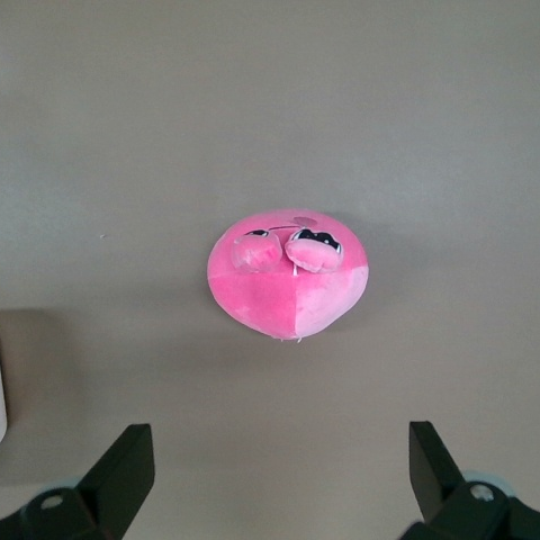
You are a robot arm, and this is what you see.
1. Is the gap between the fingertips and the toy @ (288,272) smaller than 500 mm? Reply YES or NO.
YES
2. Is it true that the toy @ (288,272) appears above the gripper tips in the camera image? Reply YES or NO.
YES
